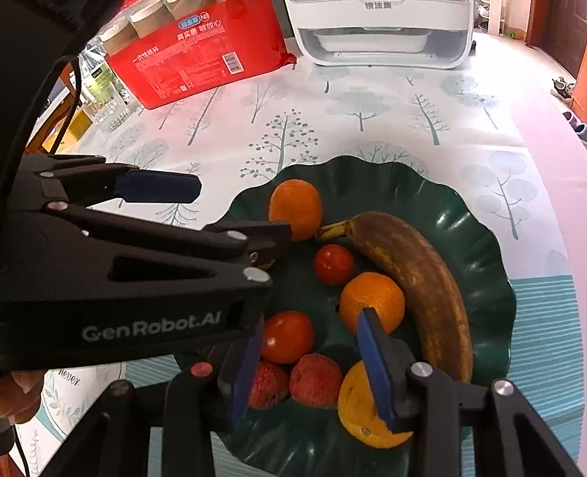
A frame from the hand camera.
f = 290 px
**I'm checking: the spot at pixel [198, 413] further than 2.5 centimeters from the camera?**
Yes

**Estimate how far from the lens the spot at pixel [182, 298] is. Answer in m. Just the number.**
0.057

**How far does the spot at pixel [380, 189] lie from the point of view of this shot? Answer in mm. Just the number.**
217

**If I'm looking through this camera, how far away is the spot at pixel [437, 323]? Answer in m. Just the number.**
0.142

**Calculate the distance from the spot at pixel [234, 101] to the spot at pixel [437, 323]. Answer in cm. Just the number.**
38.0

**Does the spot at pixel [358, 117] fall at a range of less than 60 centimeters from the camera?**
Yes

